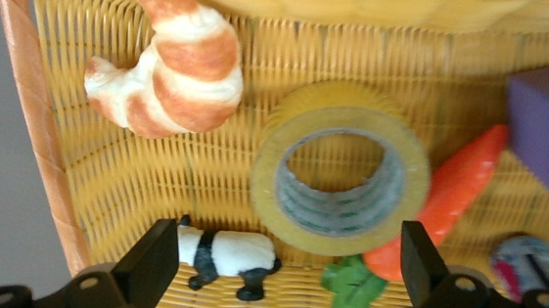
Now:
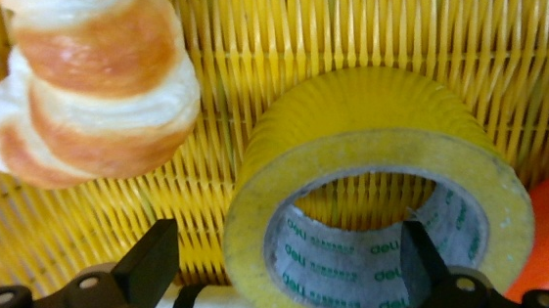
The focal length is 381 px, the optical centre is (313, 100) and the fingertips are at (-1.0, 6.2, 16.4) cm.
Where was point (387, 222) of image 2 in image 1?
[349, 187]
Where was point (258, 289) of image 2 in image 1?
[268, 208]
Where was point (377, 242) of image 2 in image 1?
[342, 198]
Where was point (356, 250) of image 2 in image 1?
[328, 202]
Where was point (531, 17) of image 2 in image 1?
[435, 57]
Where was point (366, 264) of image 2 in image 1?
[334, 209]
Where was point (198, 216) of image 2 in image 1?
[222, 176]
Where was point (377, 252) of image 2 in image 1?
[342, 204]
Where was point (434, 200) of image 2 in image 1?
[379, 170]
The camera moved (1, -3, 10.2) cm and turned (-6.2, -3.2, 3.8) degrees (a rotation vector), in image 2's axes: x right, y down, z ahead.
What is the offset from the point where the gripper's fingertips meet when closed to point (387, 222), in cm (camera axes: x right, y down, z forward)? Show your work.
Match in image 1: (349, 187)
Lens distortion: small
Without the rotation = (349, 187) rotated by (6.2, 3.2, -3.8) degrees = (374, 142)
Parallax in y = 142 - 222 = -80 px
Pixels from centre = 142 - 100 = 42 px
Depth = (focal length · move down - pixels from centre · move ahead) / parallax = (381 · (-3) - 42 · 10.2) / (-80) = (-1143 - 428.4) / (-80) = -1571.4 / (-80) = 19.6 cm
Right of the camera = (x - centre x) · depth / focal length = (387 - 313) · 19.6 / 381 = 3.8 cm
Down from the camera = (y - centre y) · depth / focal length = (222 - 100) · 19.6 / 381 = 6.3 cm
From the fingertips = (right, down, depth) - fingertips = (3.8, 6.3, 19.6) - (-1.0, 6.2, 16.4) = (4.8, 0.1, 3.2) cm
Between the fingers? no
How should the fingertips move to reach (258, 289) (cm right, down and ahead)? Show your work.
Match in image 1: (268, 208)
Lens distortion: small
Without the rotation = (268, 208) rotated by (6.2, 3.2, -3.8) degrees = (296, 166)
Parallax in y = 166 - 289 = -123 px
Pixels from centre = 166 - 100 = 66 px
Depth = (focal length · move down - pixels from centre · move ahead) / parallax = (381 · (-3) - 66 · 10.2) / (-123) = (-1143 - 673.2) / (-123) = -1816.2 / (-123) = 14.8 cm
Right of the camera = (x - centre x) · depth / focal length = (258 - 313) · 14.8 / 381 = -2.1 cm
Down from the camera = (y - centre y) · depth / focal length = (289 - 100) · 14.8 / 381 = 7.3 cm
From the fingertips = (right, down, depth) - fingertips = (-2.1, 7.3, 14.8) - (-1.0, 6.2, 16.4) = (-1.1, 1.1, -1.6) cm
Between the fingers? maybe
